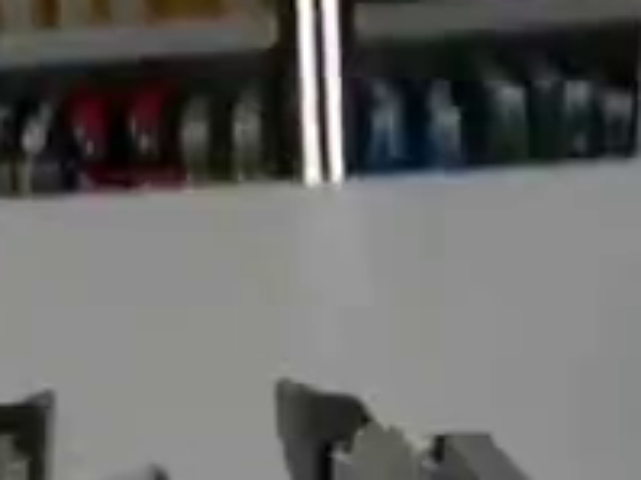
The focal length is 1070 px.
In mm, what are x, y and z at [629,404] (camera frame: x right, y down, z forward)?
(117, 63, 442)

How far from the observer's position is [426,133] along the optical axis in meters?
1.446

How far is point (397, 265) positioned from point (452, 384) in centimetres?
10.7

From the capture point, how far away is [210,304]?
0.514 meters

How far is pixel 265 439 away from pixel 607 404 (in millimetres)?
135

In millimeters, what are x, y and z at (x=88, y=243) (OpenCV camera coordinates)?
(-130, 2, 584)

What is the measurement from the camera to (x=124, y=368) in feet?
1.516

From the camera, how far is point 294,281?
1.751ft

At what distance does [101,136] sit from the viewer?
1.406 meters

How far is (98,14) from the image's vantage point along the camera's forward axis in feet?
4.449

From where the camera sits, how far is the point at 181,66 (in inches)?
61.38

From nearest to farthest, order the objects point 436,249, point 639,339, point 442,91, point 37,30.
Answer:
point 639,339 → point 436,249 → point 37,30 → point 442,91

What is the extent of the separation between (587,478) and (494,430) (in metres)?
0.039

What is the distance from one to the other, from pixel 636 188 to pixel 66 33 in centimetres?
89.6

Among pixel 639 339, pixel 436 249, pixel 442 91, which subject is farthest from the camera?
pixel 442 91

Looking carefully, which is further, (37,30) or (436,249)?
(37,30)

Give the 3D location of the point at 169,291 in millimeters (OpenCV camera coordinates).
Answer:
(-77, 26, 529)

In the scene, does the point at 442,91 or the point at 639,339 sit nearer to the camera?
the point at 639,339

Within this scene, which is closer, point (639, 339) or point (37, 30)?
point (639, 339)

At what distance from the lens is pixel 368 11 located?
1.327m

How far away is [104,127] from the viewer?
141.1cm

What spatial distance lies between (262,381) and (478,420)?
0.089m

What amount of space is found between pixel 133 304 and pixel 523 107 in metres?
0.997
